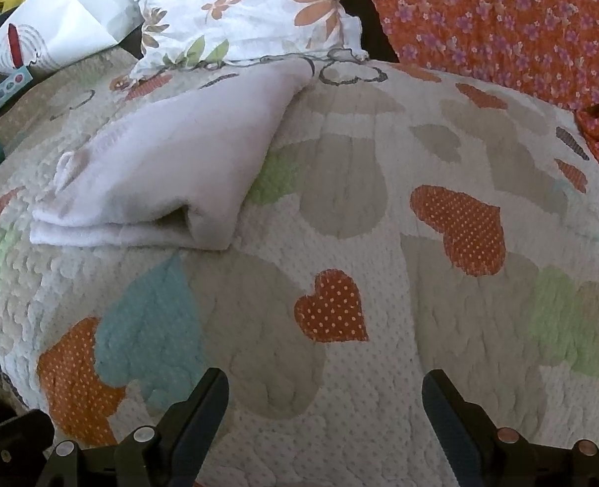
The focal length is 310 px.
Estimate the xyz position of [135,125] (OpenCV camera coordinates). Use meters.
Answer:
(-0.172, -0.128, 0.270)

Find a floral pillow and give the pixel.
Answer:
(240, 3)

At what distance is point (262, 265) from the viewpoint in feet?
0.62

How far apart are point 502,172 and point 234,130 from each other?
0.867 ft

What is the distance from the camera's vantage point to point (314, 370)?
14.5 centimetres

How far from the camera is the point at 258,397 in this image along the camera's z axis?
0.14 metres

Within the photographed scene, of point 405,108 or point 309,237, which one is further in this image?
point 405,108

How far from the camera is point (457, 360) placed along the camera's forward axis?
0.14 m

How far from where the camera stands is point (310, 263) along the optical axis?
0.19 m

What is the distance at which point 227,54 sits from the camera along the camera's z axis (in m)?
0.45

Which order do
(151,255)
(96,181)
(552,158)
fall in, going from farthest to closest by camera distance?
(552,158), (96,181), (151,255)

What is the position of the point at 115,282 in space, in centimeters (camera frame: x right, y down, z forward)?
(-13.2, 2.3, 18.7)

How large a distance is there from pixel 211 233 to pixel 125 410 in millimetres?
116

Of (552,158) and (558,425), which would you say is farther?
(552,158)

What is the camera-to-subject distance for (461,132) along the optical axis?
0.31 m

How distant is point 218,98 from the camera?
24.9cm

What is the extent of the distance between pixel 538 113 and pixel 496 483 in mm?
576

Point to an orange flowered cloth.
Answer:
(552, 33)

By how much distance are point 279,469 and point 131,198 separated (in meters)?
0.18
